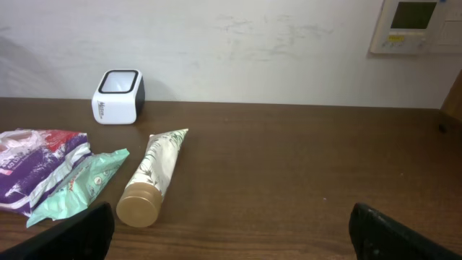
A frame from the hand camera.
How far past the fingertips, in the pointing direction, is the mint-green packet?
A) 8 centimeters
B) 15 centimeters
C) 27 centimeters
B
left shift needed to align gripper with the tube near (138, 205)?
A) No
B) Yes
B
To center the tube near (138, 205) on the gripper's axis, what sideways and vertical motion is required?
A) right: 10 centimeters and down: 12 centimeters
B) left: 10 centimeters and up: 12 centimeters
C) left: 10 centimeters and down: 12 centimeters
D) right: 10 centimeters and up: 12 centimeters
C
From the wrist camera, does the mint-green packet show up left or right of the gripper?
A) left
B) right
A
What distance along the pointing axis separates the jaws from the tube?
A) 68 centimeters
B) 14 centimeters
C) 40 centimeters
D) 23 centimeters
B
